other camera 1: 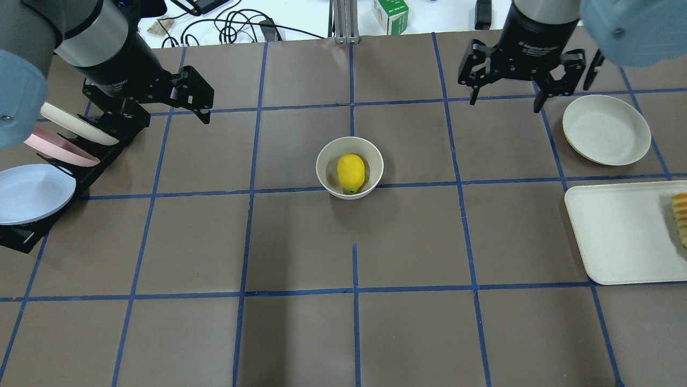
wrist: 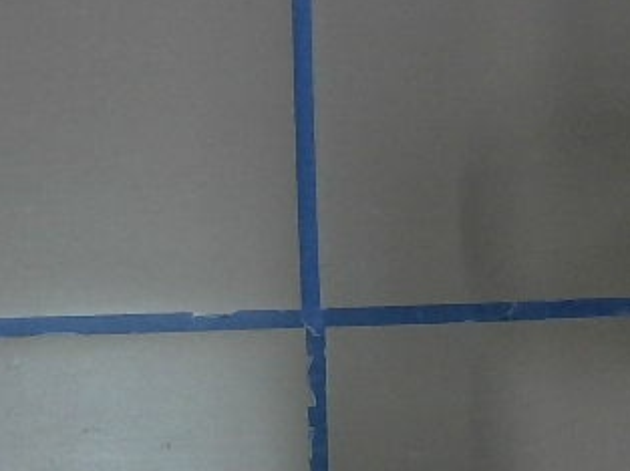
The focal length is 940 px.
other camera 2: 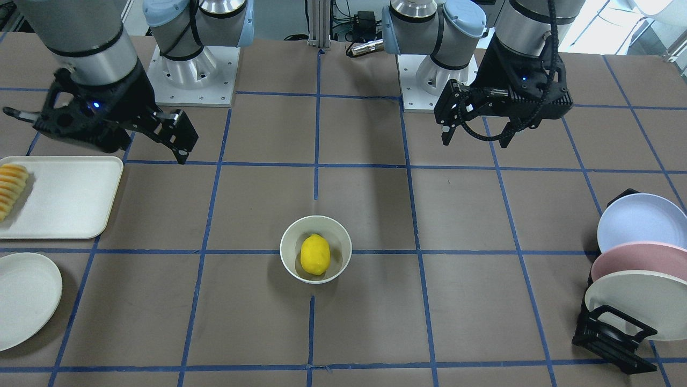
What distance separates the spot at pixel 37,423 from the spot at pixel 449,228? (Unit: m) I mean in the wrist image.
Best guess: 0.240 metres.
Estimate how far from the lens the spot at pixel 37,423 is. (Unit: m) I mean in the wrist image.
Depth: 0.490 metres.
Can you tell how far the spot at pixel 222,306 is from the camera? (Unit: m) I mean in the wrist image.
0.493 metres from the camera.
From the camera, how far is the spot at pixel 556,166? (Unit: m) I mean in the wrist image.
It's 0.497 metres away.
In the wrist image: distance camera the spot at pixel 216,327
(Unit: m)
Maybe 0.492 metres.
